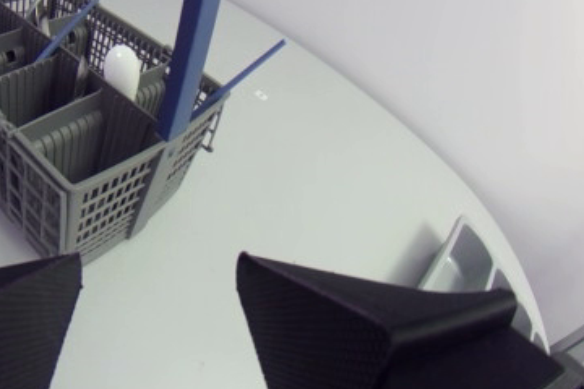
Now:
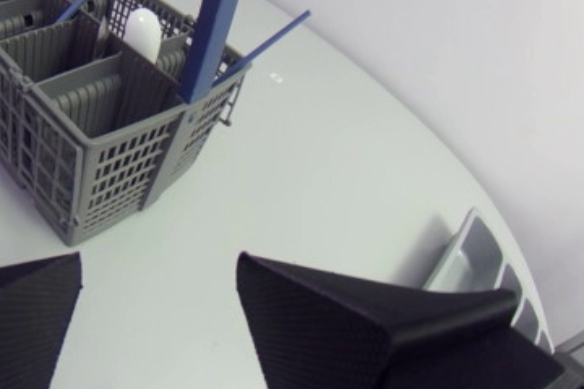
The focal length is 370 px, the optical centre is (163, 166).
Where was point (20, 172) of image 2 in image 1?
[9, 209]
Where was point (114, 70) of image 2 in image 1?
[95, 107]
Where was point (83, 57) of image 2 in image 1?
[65, 93]
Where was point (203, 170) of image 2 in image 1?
[189, 195]
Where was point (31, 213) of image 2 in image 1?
[23, 244]
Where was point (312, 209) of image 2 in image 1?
[298, 227]
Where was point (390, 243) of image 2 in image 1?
[381, 251]
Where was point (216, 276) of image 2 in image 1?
[204, 298]
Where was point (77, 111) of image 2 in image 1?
[60, 149]
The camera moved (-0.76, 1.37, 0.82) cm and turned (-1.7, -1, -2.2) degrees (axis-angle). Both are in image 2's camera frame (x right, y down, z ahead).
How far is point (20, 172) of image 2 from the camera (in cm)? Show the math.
In image 1: (9, 209)
Lens distortion: too large to triangulate
Depth ≈ 24.1 cm
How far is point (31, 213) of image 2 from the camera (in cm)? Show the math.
In image 1: (23, 244)
Lens distortion: too large to triangulate
Depth ≈ 26.5 cm
